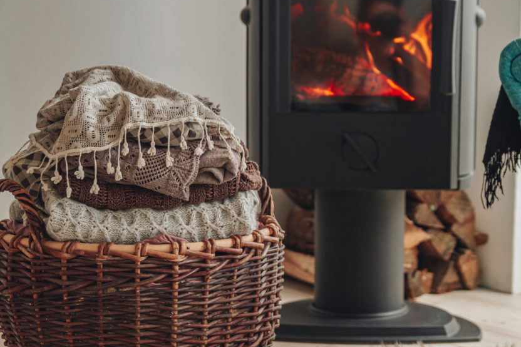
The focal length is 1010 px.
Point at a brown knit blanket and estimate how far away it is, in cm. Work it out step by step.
Location: (159, 199)
Endpoints: (61, 195), (261, 183)
Apparent size = sqrt((261 - 61)^2 + (195 - 183)^2) = 200 px
True size ≈ 35.0 cm
Depth = focal length * true size / apparent size = 1010 * 35.0 / 200 = 176.8 cm
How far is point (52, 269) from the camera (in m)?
1.690
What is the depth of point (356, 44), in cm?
238.2
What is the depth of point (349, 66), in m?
2.389
